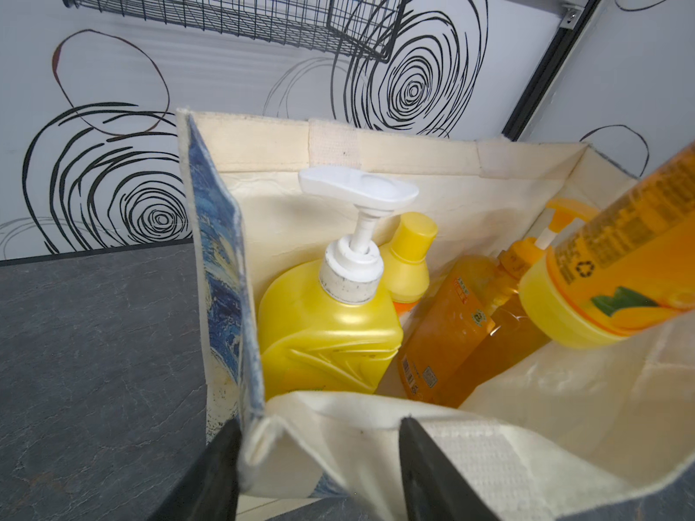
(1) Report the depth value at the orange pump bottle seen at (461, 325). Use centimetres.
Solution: Looks like 28.8 cm.
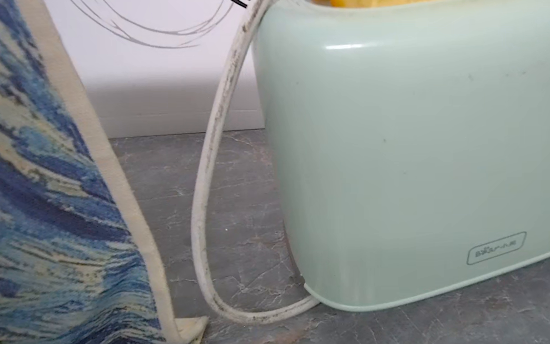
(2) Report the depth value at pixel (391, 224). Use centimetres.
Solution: Looks like 18.0 cm.
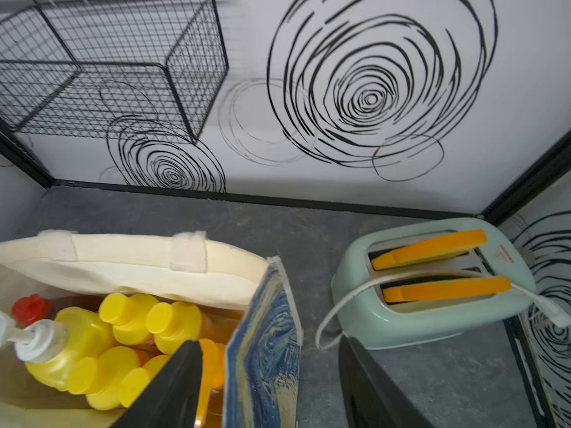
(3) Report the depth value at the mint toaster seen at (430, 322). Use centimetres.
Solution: Looks like 29.7 cm.
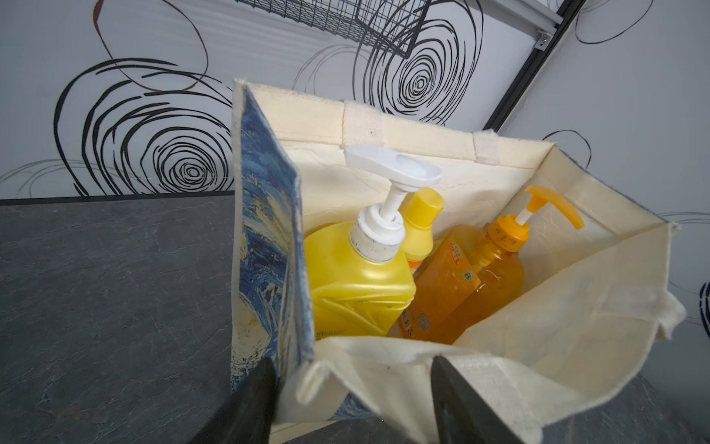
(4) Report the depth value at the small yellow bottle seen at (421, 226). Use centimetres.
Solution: Looks like 22.6 cm.
